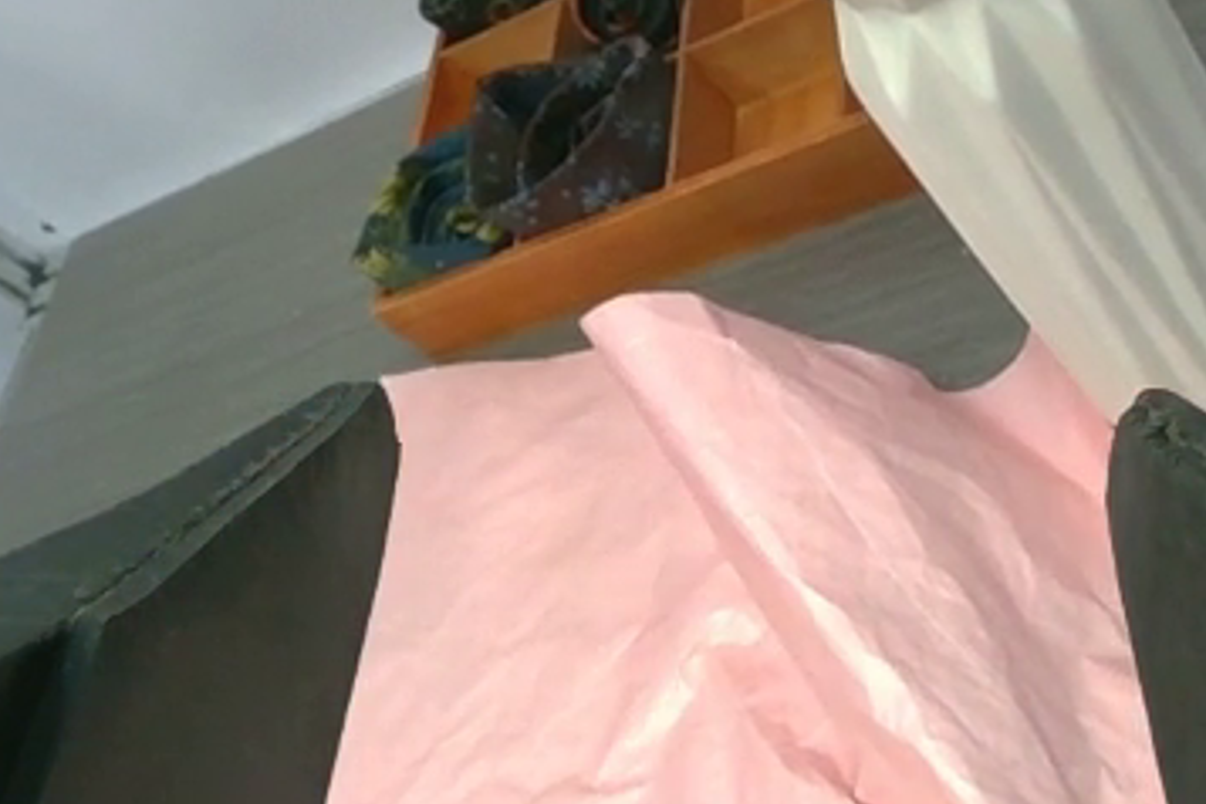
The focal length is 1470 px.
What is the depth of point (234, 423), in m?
0.79
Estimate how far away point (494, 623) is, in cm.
60.0
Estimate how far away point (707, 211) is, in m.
0.62
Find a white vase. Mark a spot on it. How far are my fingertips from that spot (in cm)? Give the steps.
Where the fingertips would meet: pixel (740, 422), depth ≈ 14.9 cm
White vase: pixel (1032, 82), depth ≈ 34.1 cm
Forward = object depth − fingertip depth = 34.1 − 14.9 = 19.2 cm
Right of the fingertips ≈ 6.4 cm
Down from the fingertips ≈ -5.6 cm
Total distance = √(forward² + right² + down²) = √(19.2² + 6.4² + (-5.6)²) = 21.0 cm
